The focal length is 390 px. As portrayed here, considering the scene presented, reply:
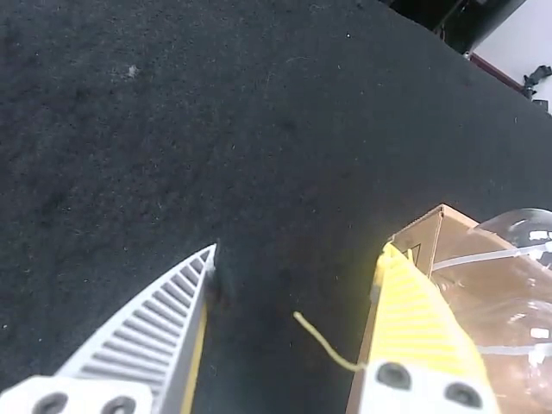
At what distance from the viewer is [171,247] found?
20.1cm

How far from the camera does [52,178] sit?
199mm

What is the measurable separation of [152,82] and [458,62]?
271mm

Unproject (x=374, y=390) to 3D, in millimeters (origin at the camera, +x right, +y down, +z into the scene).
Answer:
(21, 35, 74)

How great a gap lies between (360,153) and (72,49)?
0.194m

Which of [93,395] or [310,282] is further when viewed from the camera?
[310,282]

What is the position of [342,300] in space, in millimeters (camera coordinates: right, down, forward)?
(43, 54, 217)

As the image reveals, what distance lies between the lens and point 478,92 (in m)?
0.342

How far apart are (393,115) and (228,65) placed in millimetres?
128

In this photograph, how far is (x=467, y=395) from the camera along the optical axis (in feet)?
0.247

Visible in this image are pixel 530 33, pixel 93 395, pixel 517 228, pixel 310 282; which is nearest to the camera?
pixel 93 395

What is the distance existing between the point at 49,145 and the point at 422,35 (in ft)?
1.044

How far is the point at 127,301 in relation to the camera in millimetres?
184

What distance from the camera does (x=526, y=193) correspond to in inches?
11.92

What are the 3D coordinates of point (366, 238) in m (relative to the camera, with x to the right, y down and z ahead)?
(0.062, 0.022, 0.240)

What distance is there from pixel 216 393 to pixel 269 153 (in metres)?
0.137

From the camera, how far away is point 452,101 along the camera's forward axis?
326mm

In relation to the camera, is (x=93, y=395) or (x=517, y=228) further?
(x=517, y=228)

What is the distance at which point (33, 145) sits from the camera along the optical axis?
20.4 centimetres

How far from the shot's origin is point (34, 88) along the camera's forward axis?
21.9 centimetres

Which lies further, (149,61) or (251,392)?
(149,61)

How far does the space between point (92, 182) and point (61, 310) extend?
6.5 centimetres

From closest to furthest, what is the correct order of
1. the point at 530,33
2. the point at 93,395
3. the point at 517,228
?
1. the point at 93,395
2. the point at 517,228
3. the point at 530,33
